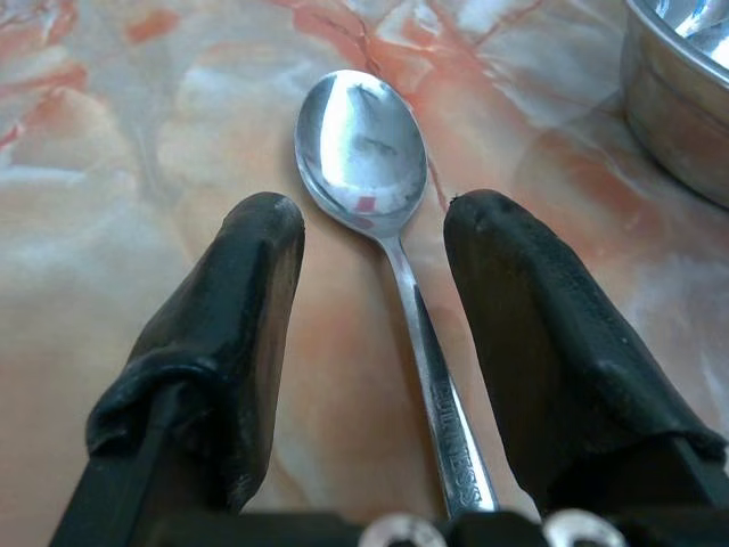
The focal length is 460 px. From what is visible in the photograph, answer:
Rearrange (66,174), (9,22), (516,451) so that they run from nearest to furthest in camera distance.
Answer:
(516,451), (66,174), (9,22)

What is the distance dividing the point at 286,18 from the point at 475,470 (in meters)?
0.176

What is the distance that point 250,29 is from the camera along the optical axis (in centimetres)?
17.6

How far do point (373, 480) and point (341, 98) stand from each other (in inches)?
4.28

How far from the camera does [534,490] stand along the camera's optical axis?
74 mm

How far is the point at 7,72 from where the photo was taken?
158 mm

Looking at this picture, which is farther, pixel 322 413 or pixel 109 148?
pixel 109 148

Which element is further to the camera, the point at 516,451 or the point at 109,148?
the point at 109,148

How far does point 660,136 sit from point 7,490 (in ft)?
0.643

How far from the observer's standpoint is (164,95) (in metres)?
0.152

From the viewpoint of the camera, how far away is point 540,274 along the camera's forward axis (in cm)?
6.5

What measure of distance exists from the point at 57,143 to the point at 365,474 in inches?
5.22

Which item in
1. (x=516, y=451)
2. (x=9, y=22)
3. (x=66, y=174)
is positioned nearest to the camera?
(x=516, y=451)

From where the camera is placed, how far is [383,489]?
9.6cm

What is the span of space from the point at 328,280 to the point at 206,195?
4.3 centimetres

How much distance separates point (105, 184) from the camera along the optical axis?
0.131m

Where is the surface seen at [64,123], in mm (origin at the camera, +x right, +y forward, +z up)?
(-95, 144, 45)

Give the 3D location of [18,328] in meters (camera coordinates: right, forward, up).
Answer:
(-0.081, 0.106, -0.015)

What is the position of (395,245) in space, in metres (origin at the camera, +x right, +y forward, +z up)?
(0.009, 0.122, 0.006)

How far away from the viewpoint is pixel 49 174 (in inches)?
5.21

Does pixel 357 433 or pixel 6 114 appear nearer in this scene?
pixel 357 433

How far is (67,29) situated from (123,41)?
2.5cm

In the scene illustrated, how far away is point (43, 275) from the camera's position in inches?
4.50
